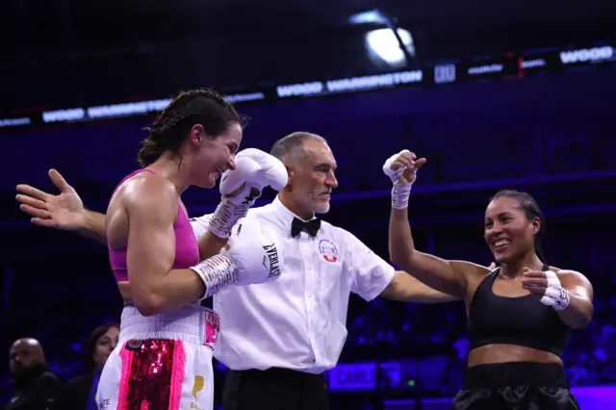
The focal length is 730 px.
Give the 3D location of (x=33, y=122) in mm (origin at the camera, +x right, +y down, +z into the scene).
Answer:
(-3124, -935, 8273)

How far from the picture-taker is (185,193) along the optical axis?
1027 cm

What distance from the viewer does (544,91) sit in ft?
27.6

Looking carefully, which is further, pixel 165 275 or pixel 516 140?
pixel 516 140

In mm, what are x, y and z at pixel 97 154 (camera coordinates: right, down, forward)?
(-3054, -734, 10570)

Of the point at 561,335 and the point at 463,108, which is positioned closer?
the point at 561,335

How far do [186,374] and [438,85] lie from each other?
5891mm

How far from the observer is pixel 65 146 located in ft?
33.8

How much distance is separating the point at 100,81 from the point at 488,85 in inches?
201

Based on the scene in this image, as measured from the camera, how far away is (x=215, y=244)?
2.25 metres

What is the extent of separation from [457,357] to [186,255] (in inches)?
238

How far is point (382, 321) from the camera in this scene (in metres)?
8.92

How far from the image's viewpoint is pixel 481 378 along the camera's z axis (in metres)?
2.77

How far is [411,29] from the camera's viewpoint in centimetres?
841

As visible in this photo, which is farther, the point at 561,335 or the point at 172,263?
the point at 561,335

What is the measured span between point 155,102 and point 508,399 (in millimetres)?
6109

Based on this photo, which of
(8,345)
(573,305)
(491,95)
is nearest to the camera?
(573,305)

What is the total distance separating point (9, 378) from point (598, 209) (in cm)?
800

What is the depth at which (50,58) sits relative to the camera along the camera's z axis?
9422 mm

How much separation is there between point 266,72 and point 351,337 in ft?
11.7

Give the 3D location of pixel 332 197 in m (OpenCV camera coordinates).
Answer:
(0.33, -0.10, 9.73)

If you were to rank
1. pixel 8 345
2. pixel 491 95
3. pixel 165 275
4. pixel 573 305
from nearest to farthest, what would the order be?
pixel 165 275 < pixel 573 305 < pixel 491 95 < pixel 8 345

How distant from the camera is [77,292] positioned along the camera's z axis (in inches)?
439
